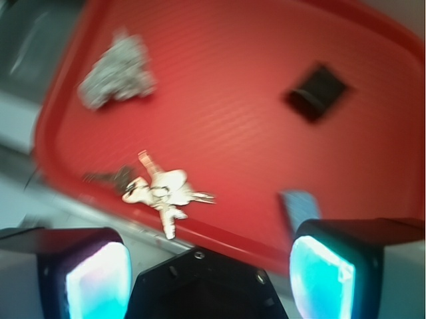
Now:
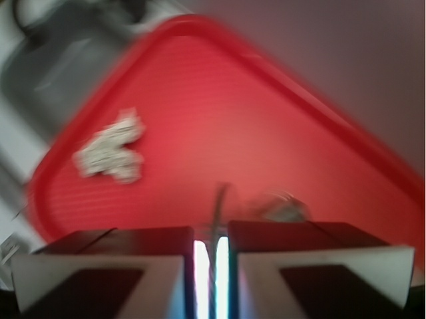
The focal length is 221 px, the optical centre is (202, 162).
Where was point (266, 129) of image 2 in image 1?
[263, 14]
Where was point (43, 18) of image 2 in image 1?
out of view
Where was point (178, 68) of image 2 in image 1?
out of view
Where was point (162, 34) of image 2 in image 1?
out of view
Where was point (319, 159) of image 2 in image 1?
[320, 28]
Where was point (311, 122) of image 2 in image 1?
out of view
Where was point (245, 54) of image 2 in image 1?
out of view
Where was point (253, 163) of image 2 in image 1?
[263, 47]
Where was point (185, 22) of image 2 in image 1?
out of view
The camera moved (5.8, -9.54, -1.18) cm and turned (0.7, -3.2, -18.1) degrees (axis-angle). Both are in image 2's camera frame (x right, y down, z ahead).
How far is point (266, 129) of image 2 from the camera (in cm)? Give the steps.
Same point in image 1: (263, 14)
Lens distortion: too large to triangulate
Depth ≈ 24.6 cm
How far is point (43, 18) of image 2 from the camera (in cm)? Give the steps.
Same point in image 1: out of view, so can't triangulate
Depth ≈ 27.4 cm
